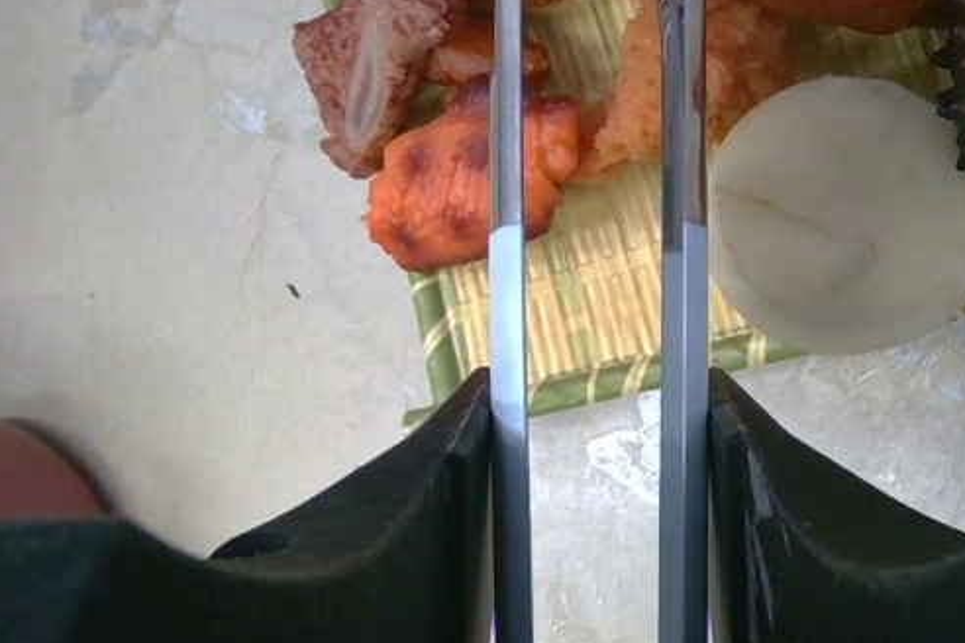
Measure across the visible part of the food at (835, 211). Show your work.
Physical span ~ 5.6 cm
Edges: (772, 99), (908, 340)
Span in the image = sqrt((908 - 772)**2 + (340 - 99)**2) = 277 px
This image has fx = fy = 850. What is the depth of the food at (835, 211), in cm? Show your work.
Depth = focal length * physical span / span in the image = 850 * 5.6 / 277 = 17.2 cm
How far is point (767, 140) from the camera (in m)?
0.174
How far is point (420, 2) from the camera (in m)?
0.201
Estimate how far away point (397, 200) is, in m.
0.221
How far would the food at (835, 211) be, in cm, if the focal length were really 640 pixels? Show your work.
Depth = focal length * physical span / span in the image = 640 * 5.6 / 277 = 12.9 cm
